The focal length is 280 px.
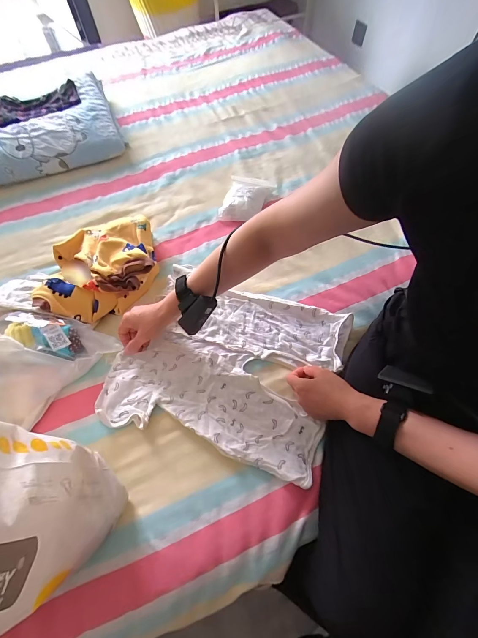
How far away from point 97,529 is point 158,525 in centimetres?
9.5

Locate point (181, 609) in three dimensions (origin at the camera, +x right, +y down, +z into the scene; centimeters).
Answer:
(-8.2, 41.5, 40.1)

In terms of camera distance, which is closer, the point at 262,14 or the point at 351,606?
the point at 351,606

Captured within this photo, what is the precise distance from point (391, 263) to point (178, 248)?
492 millimetres

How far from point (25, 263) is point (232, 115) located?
78.6 cm

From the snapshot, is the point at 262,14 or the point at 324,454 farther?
the point at 262,14

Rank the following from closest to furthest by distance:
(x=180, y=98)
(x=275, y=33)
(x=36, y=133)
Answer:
(x=36, y=133) < (x=180, y=98) < (x=275, y=33)

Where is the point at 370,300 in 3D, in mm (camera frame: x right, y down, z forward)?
(278, -40, 592)

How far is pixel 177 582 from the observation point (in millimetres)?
394

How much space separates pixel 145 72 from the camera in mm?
1063

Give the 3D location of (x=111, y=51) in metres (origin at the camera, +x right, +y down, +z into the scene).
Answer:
(-0.526, -1.099, 1.157)

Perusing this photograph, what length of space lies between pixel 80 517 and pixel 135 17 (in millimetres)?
2331

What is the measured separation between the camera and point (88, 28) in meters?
1.705

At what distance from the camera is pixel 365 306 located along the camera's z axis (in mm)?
584

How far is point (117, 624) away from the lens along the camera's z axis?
14.89 inches

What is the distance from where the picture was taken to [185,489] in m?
0.441

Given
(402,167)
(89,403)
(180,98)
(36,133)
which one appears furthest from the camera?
(180,98)

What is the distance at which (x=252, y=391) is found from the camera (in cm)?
50.0

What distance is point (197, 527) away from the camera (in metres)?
0.419

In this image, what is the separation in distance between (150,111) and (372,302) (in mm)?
952

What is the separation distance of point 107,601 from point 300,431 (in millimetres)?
356

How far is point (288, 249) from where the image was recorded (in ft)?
1.330

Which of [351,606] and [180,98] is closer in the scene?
[351,606]
